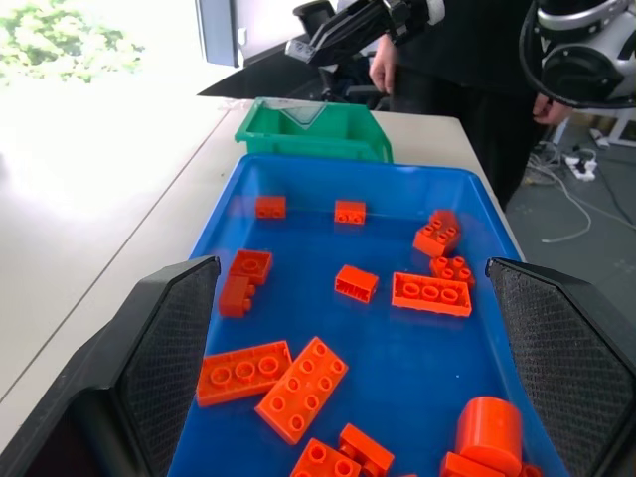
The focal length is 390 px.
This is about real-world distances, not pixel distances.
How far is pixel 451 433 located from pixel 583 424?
7.59 inches

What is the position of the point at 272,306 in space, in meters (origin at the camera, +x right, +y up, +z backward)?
(-0.037, -0.051, -0.306)

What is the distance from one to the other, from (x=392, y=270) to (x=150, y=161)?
0.35m

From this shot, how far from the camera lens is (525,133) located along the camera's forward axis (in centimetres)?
82.7

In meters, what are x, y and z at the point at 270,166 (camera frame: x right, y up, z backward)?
(-0.049, 0.074, -0.392)

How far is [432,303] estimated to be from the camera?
0.984 feet

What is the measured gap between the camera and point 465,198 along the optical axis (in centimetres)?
37.7

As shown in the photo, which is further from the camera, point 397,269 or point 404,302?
point 397,269

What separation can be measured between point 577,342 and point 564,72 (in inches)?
15.21

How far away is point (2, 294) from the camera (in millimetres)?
312

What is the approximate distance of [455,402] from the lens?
0.823 ft

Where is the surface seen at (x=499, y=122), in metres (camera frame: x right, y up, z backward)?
(0.375, 0.247, -0.815)

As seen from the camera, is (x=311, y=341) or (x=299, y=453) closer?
(x=299, y=453)

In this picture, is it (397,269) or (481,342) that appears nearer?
(481,342)

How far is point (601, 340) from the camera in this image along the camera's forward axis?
0.207 feet

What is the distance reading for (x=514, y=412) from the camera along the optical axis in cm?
21.6

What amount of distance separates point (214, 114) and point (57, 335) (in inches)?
17.53

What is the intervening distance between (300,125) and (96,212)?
0.26 meters

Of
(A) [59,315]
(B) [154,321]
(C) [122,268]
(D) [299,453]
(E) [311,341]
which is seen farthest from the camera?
(C) [122,268]

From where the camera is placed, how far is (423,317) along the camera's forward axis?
0.30m

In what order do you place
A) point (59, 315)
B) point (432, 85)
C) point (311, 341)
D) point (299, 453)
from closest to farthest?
point (299, 453)
point (311, 341)
point (59, 315)
point (432, 85)

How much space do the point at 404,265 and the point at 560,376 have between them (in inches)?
11.05

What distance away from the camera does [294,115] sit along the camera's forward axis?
1.642 ft
